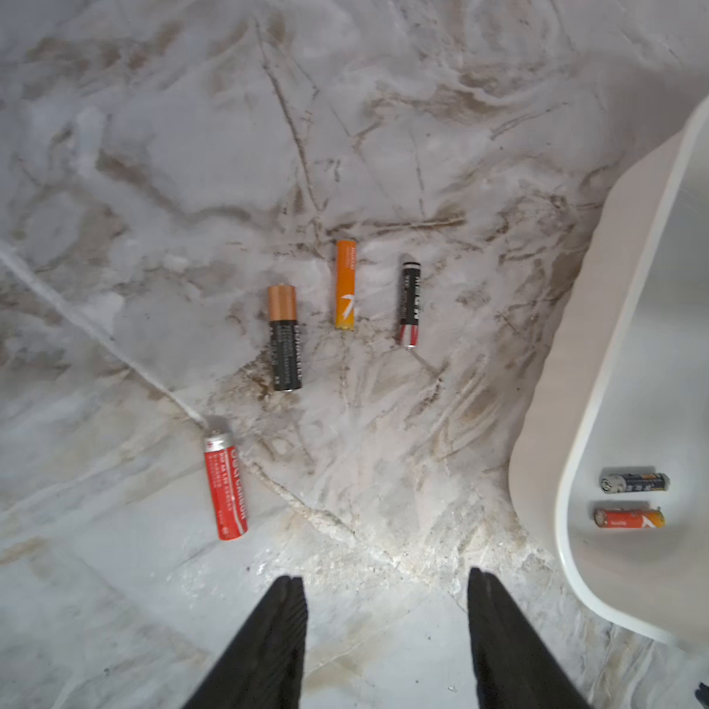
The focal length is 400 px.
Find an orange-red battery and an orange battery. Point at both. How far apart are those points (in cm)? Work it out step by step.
Orange-red battery: pixel (610, 518), depth ≈ 23.9 cm
Orange battery: pixel (345, 247), depth ≈ 20.2 cm
Difference in the image plane ≈ 20.9 cm
Depth difference = 23.9 − 20.2 = 3.7 cm
Straight-line distance = √(difference in the image plane² + depth difference²) = √(20.9² + 3.7²) = 21.2 cm
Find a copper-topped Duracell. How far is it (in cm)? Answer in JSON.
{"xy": [283, 293], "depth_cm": 19.4}
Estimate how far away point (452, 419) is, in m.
0.224
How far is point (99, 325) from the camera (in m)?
0.187
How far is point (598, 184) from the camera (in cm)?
24.0
